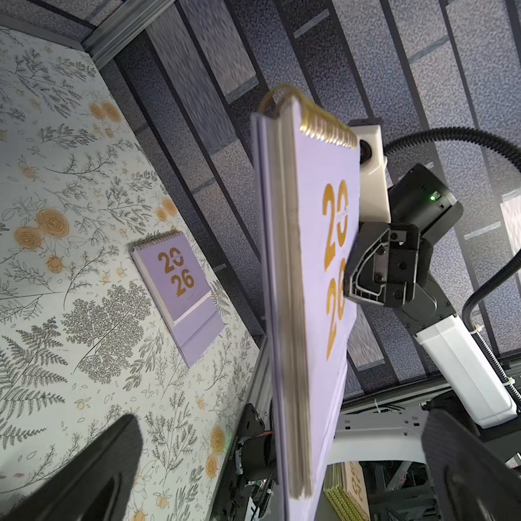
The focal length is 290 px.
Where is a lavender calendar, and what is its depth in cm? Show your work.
Pixel: (169, 266)
Opposite edges: (154, 237), (209, 345)
Size in the image = √((209 − 154)² + (345 − 237)²) = 121 px
Real size ≈ 22.1 cm
Depth = focal length × real size / size in the image = 290 × 22.1 / 121 = 53.0 cm
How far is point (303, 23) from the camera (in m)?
0.56
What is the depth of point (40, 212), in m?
0.37
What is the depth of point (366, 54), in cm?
56.1
